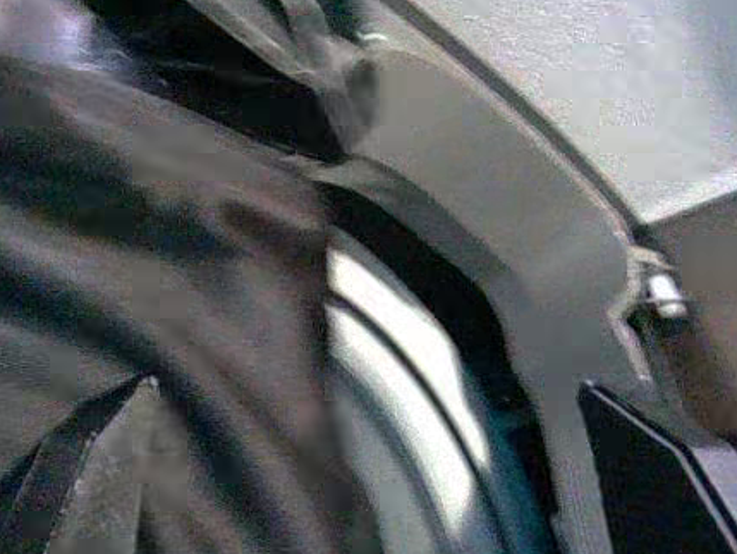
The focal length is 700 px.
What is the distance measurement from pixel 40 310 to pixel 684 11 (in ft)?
1.681

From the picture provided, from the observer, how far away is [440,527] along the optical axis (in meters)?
0.410

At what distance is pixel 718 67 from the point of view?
1.759ft

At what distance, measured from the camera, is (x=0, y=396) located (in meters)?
0.100

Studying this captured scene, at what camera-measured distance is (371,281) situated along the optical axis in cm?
37.1

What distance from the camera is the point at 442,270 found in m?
0.382

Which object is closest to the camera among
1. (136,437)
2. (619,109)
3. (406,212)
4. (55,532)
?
(55,532)

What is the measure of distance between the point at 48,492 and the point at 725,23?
0.559 meters

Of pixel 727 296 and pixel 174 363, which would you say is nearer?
pixel 174 363

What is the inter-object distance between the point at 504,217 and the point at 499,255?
0.024 meters

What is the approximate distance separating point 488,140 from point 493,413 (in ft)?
0.567

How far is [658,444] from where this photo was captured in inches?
3.56

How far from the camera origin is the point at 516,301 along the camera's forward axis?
1.337 feet

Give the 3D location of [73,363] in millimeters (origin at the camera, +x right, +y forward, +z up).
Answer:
(-50, 112, -15)

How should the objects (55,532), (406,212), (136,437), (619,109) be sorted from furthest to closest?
(619,109)
(406,212)
(136,437)
(55,532)

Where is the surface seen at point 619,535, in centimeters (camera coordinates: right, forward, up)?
(3.4, 9.8, -3.6)

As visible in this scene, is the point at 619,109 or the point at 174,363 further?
the point at 619,109

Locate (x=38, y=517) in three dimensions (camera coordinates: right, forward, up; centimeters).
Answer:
(-3.6, 7.1, -2.6)

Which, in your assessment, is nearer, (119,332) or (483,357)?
(119,332)

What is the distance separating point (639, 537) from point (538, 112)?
0.947 ft

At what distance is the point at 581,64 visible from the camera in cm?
51.9

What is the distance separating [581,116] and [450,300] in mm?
228

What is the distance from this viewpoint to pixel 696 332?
421mm
